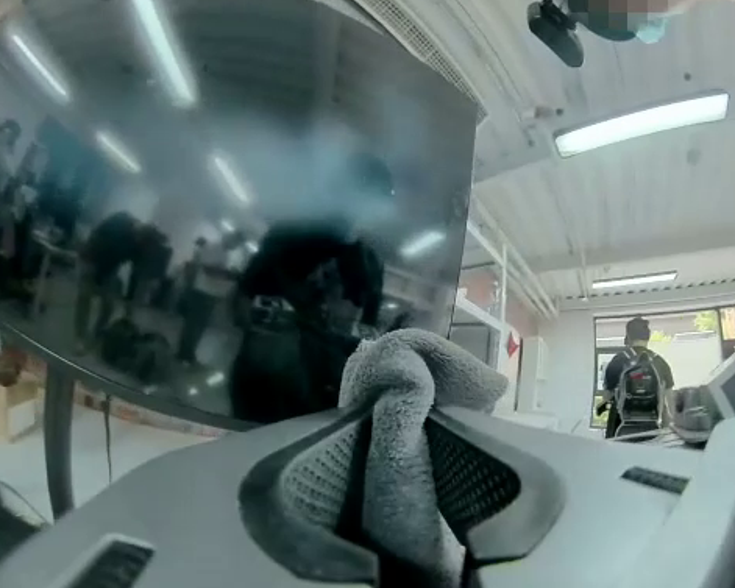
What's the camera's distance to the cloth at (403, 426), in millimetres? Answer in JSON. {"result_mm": 94}
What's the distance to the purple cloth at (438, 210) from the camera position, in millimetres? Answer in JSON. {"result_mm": null}
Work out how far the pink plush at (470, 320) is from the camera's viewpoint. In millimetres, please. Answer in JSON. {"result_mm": null}
